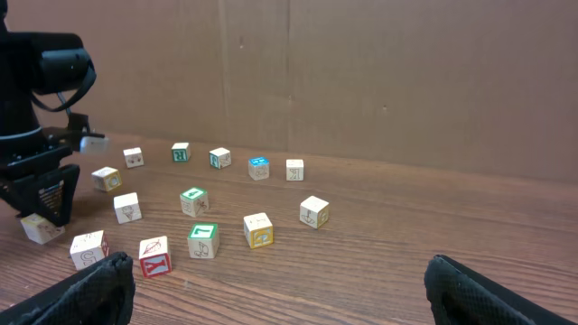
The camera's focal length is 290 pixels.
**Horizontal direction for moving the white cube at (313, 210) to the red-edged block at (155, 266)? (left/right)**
left

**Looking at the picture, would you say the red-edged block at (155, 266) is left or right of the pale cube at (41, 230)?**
right

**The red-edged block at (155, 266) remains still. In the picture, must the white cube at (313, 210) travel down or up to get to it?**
down

